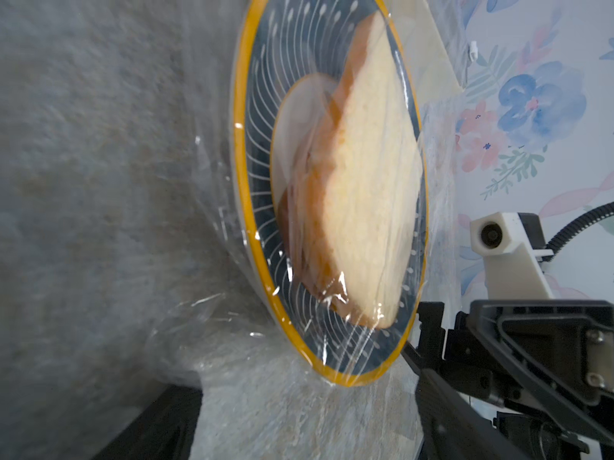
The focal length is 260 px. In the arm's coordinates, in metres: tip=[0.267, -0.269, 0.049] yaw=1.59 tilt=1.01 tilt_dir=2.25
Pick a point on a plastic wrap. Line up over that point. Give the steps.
Plastic wrap: at (322, 178)
Where the gripper would land: (250, 357)
Gap right in the image ≈ 0.004 m
Gap up in the image ≈ 0.072 m
Image right, in the arm's axes = (cos(yaw), sin(yaw)) = (cos(1.59), sin(1.59)) = (-0.019, 1.000)
Image up, in the arm's axes = (-sin(yaw), cos(yaw)) = (-1.000, -0.019)
Move = gap right * image right + gap up * image up = 0.004 * (-0.019, 1.000) + 0.072 * (-1.000, -0.019) = (-0.072, 0.003) m
Target = tip + move = (0.267, -0.269) + (-0.072, 0.003) = (0.195, -0.266) m
Length of the move = sqrt((-0.072)^2 + 0.003^2) = 0.072 m
Lined up already (within 0.02 m)? 0.072 >= 0.02, so no
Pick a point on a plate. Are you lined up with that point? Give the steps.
Plate: at (297, 34)
Where the gripper would land: (250, 357)
Gap right in the image ≈ 0.004 m
Gap up in the image ≈ 0.135 m
Image right, in the arm's axes = (cos(yaw), sin(yaw)) = (cos(1.59), sin(1.59)) = (-0.019, 1.000)
Image up, in the arm's axes = (-sin(yaw), cos(yaw)) = (-1.000, -0.019)
Move = gap right * image right + gap up * image up = 0.004 * (-0.019, 1.000) + 0.135 * (-1.000, -0.019) = (-0.135, 0.001) m
Target = tip + move = (0.267, -0.269) + (-0.135, 0.001) = (0.132, -0.268) m
Length of the move = sqrt((-0.135)^2 + 0.001^2) = 0.135 m
Lined up (within 0.02 m)? 0.135 >= 0.02, so no
